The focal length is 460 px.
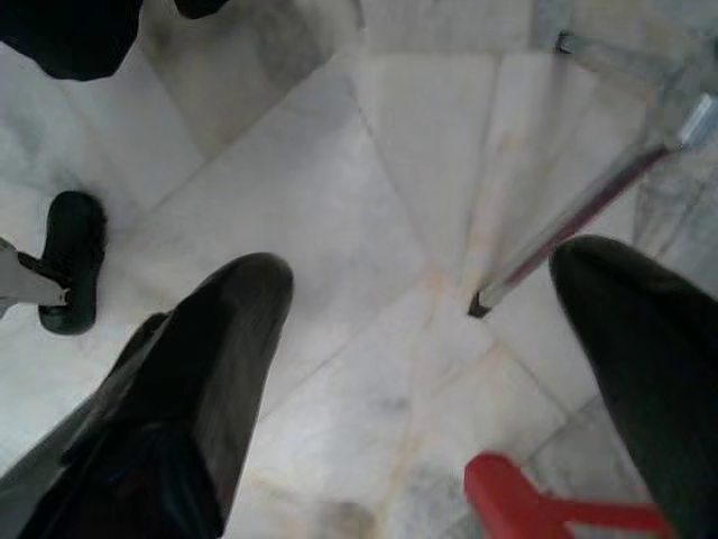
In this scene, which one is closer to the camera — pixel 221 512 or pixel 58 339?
pixel 221 512

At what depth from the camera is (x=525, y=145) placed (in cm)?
65.5

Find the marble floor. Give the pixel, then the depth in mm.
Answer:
[370,202], 648 mm

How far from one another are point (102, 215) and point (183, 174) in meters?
0.124

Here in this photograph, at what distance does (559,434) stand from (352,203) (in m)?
0.466

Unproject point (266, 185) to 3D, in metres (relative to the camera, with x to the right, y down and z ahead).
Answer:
(-0.132, -0.107, 0.638)

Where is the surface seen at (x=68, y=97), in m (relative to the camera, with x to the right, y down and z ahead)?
(-0.394, -0.223, 0.612)

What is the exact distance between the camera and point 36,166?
2.019ft

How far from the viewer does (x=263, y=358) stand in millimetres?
87

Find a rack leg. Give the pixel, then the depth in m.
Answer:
(583, 213), 0.446 m

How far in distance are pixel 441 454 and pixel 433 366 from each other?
5.30 inches

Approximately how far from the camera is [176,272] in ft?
2.090

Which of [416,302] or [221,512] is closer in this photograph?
[221,512]

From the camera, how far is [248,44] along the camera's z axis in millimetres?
624

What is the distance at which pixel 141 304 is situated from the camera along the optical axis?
0.637 m

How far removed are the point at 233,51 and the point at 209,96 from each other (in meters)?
0.070

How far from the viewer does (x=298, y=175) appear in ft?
2.098

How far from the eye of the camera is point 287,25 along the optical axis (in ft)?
2.052
